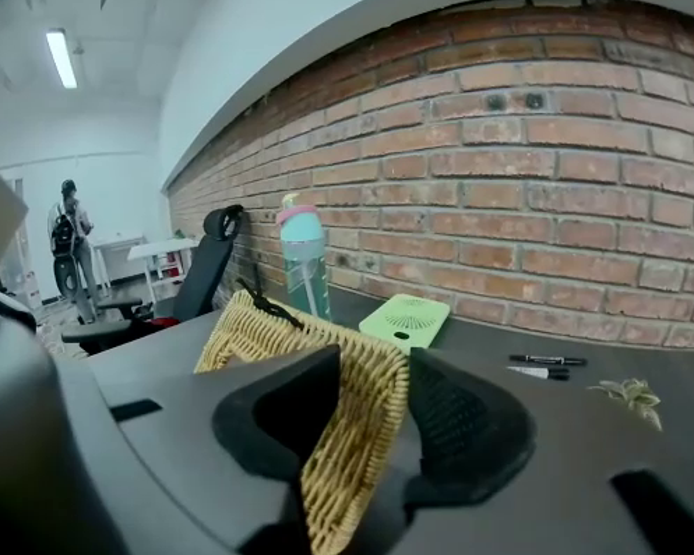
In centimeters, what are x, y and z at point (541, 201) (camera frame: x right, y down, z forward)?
(33.7, -12.5, 26.0)

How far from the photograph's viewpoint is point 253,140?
0.773 meters

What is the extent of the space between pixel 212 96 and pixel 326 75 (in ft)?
2.149

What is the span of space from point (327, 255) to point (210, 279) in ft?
1.606

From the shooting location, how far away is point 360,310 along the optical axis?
0.520 metres

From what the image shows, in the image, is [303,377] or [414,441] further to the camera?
[414,441]

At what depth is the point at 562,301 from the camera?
0.281m

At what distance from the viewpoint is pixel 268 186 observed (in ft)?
2.520

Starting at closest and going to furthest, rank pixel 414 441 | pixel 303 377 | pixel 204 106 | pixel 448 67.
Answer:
pixel 303 377
pixel 414 441
pixel 448 67
pixel 204 106

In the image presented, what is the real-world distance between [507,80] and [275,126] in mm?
741

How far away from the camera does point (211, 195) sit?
1269mm

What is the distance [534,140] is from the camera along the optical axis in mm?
230

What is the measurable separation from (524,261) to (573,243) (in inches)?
3.84

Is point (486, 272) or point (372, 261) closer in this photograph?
point (486, 272)

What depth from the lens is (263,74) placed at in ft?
1.524

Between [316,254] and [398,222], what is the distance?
0.210 metres

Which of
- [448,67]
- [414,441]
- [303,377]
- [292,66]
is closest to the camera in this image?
[303,377]

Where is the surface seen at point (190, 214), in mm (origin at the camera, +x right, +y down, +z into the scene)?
(-1572, -573, 1839)

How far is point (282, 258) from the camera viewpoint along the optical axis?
2.716 ft

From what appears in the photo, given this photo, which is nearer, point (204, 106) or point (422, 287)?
point (422, 287)

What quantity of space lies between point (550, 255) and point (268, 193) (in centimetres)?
89.8

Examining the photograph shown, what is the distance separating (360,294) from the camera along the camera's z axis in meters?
0.598

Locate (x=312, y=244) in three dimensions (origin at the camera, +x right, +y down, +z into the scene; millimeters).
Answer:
(-61, -56, 365)
